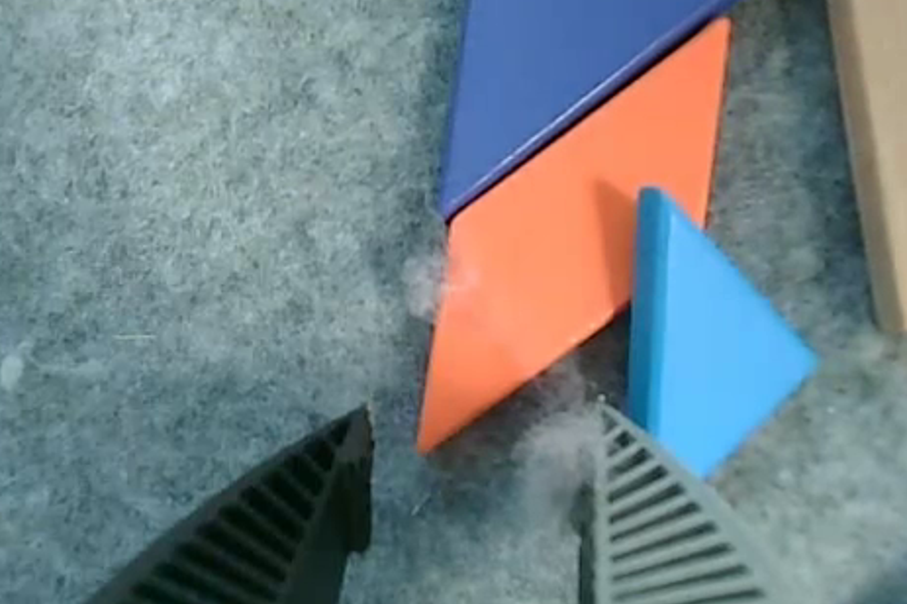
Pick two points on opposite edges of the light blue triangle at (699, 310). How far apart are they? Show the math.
Real size ≈ 2.0 cm
Opposite edges: (627, 380), (739, 273)
Size in pixels = √((739 − 627)² + (380 − 273)²) = 155 px
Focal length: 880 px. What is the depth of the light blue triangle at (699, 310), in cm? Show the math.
Depth = focal length × real size / size in pixels = 880 × 2.0 / 155 = 11.4 cm
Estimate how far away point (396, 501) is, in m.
0.135
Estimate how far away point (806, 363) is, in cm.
11.9
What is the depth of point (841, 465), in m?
0.124
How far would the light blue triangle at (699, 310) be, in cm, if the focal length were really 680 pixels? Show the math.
Depth = focal length × real size / size in pixels = 680 × 2.0 / 155 = 8.8 cm
